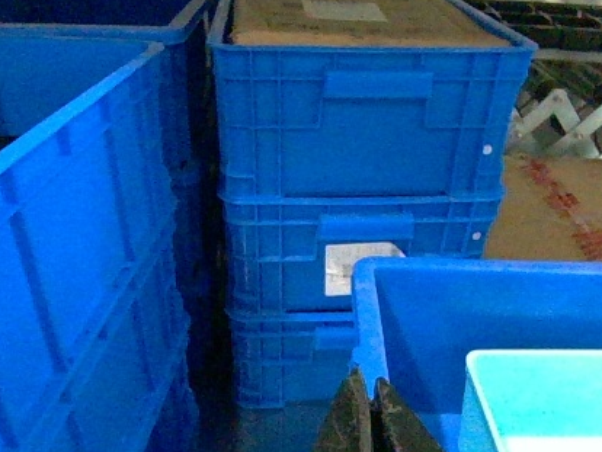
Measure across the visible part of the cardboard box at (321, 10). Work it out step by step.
Real span: about 27.9 cm
Edges: (235, 9), (463, 13)
Span in pixels = sqrt((463 - 235)^2 + (13 - 9)^2) = 228 px
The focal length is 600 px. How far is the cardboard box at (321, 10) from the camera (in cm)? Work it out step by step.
Distance = focal length * real span / span in pixels = 600 * 27.9 / 228 = 73.4 cm
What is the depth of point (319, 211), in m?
0.63
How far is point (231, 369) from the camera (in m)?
0.85
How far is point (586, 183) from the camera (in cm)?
99.1
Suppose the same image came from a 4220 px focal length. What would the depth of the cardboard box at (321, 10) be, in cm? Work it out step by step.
Distance = focal length * real span / span in pixels = 4220 * 27.9 / 228 = 516.4 cm
